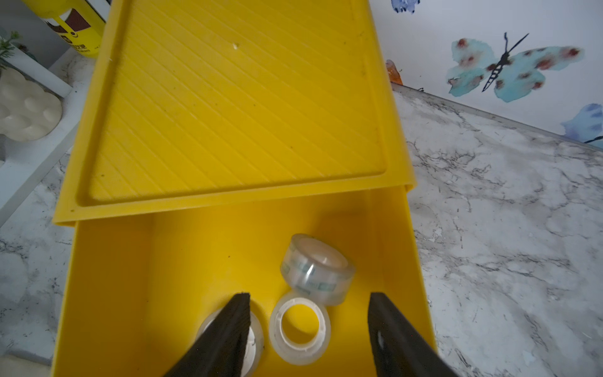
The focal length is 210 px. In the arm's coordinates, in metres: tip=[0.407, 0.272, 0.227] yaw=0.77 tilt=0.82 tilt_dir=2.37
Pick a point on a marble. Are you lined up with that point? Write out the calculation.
Marble: pixel (505, 200)
Going straight down, the gripper lands at: (304, 307)
Gap right in the picture ≈ 0.300 m
Gap up in the picture ≈ 0.111 m
Picture right, in the arm's axes = (cos(yaw), sin(yaw)) = (cos(0.77), sin(0.77)) = (0.718, 0.696)
Picture up, in the arm's axes = (-sin(yaw), cos(yaw)) = (-0.696, 0.718)
Move = gap right × picture right + gap up × picture up = 0.300 × (0.718, 0.696) + 0.111 × (-0.696, 0.718) = (0.138, 0.288) m
Goal = tip + move = (0.407, 0.272) + (0.138, 0.288) = (0.545, 0.560) m
Length of the move = √(0.138² + 0.288²) = 0.319 m
Lined up (within 0.02 m)? 0.319 ≥ 0.02, so no
